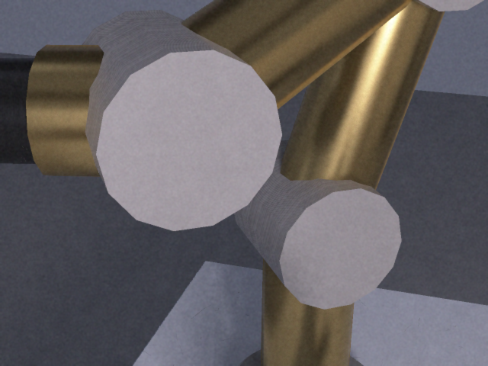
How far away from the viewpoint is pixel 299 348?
619 millimetres

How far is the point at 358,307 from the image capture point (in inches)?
33.66

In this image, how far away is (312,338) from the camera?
2.013ft

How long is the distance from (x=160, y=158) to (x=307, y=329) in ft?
0.883

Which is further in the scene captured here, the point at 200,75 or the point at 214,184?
the point at 214,184

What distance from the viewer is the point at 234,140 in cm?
40.5

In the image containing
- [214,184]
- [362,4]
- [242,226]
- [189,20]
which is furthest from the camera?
[242,226]

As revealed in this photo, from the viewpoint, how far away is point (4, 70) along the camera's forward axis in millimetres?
428

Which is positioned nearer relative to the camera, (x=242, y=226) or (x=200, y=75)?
(x=200, y=75)

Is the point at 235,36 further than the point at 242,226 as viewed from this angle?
No

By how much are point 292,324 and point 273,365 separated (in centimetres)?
5.1

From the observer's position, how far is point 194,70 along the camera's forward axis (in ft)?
1.254

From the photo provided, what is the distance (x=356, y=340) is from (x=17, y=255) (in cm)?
227.7

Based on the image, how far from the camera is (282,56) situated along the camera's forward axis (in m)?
0.441

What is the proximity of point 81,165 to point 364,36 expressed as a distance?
0.670 feet

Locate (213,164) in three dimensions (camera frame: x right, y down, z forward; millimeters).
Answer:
(-16, -10, 406)

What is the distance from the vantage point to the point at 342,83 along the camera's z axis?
547 millimetres

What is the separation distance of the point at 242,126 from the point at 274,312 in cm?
25.7

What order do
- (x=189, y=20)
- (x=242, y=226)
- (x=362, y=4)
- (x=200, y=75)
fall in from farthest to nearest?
1. (x=242, y=226)
2. (x=362, y=4)
3. (x=189, y=20)
4. (x=200, y=75)

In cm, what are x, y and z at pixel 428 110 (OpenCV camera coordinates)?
(109.2, -42.5, 449.5)

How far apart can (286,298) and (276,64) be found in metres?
0.232

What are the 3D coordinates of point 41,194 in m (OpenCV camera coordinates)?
(-0.895, 0.049, 3.366)

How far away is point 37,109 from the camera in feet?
1.349
